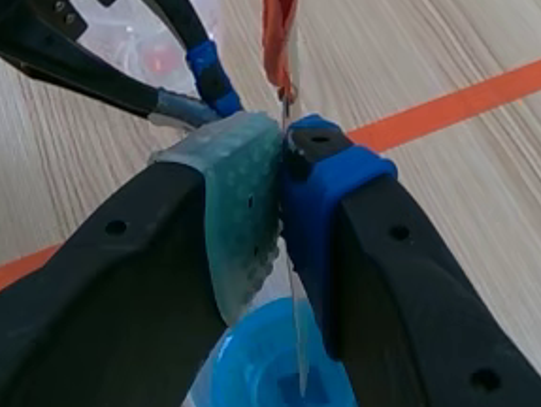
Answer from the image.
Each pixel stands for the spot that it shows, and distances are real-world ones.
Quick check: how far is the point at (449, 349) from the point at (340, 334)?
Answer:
about 3.7 cm
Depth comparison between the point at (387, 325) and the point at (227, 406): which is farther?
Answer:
the point at (227, 406)
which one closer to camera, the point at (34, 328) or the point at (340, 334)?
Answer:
the point at (34, 328)
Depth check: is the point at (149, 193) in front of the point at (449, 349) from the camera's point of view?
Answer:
no
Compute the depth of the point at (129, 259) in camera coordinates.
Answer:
about 8.5 cm
